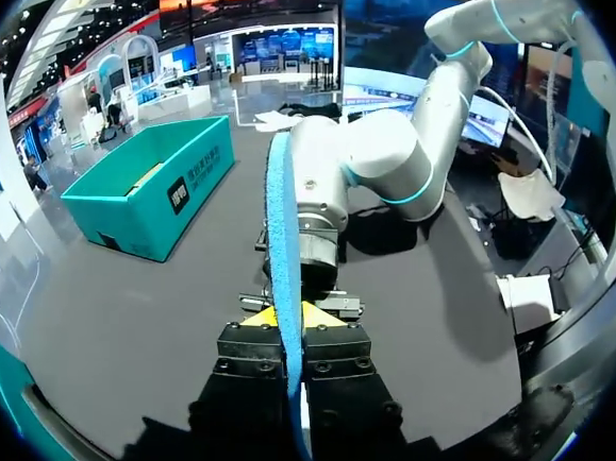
Seen from the camera, the surface at (227, 172) lies at a depth of 55.1 cm.
The surface at (147, 150) sits 53.7 cm from the camera.
The distance from the camera to the surface at (452, 68) comes out to 27.4 cm.
From the lens, the surface at (155, 94) is about 353.2 cm away.
Of the surface at (423, 198) and the surface at (200, 44), the shallower in depth is the surface at (423, 198).
Seen from the camera, the surface at (337, 377) lies at a depth of 6.8 cm.
